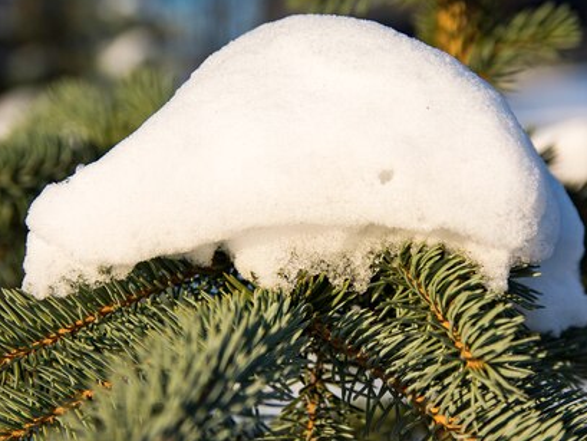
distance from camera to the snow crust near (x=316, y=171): 16.1 inches
